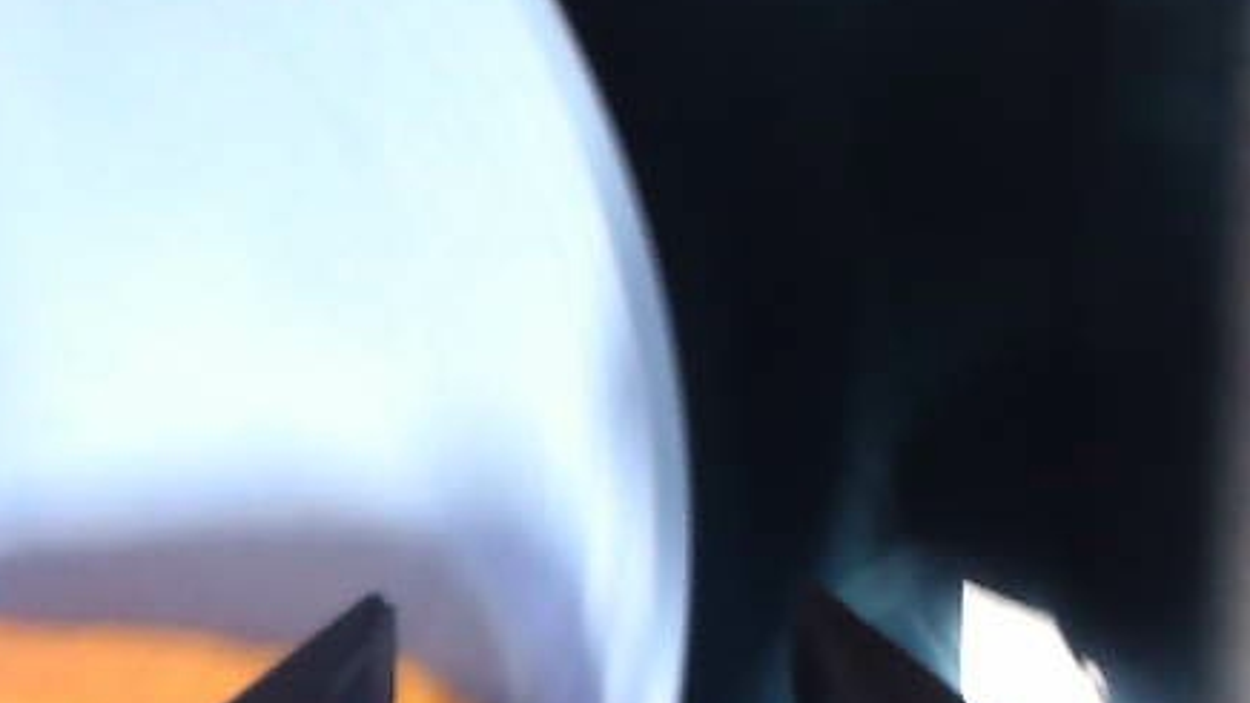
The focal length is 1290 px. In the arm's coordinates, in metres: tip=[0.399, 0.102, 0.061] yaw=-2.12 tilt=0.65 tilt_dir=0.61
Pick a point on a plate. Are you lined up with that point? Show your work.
Plate: at (637, 500)
Spot straight below the gripper: (745, 558)
Offset right in the picture ≈ -0.008 m
Offset up in the picture ≈ 0.008 m
Picture right, in the arm's axes = (cos(yaw), sin(yaw)) = (cos(-2.12), sin(-2.12)) = (-0.522, -0.853)
Picture up, in the arm's axes = (-sin(yaw), cos(yaw)) = (0.853, -0.522)
Move = offset right × picture right + offset up × picture up = -0.008 × (-0.522, -0.853) + 0.008 × (0.853, -0.522) = (0.011, 0.003) m
New position = tip + move = (0.399, 0.102) + (0.011, 0.003) = (0.410, 0.105) m
Length of the move = √(0.011² + 0.003²) = 0.011 m
Lined up (within 0.02 m)? 0.011 < 0.02, so yes
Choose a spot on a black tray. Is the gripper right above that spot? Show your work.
Black tray: at (941, 153)
Spot straight below the gripper: (745, 558)
Offset right in the picture ≈ 0.021 m
Offset up in the picture ≈ 0.046 m
Picture right, in the arm's axes = (cos(yaw), sin(yaw)) = (cos(-2.12), sin(-2.12)) = (-0.522, -0.853)
Picture up, in the arm's axes = (-sin(yaw), cos(yaw)) = (0.853, -0.522)
Move = offset right × picture right + offset up × picture up = 0.021 × (-0.522, -0.853) + 0.046 × (0.853, -0.522) = (0.028, -0.042) m
New position = tip + move = (0.399, 0.102) + (0.028, -0.042) = (0.427, 0.060) m
Length of the move = √(0.028² + (-0.042)²) = 0.050 m
Lined up (within 0.02 m)? 0.050 ≥ 0.02, so no
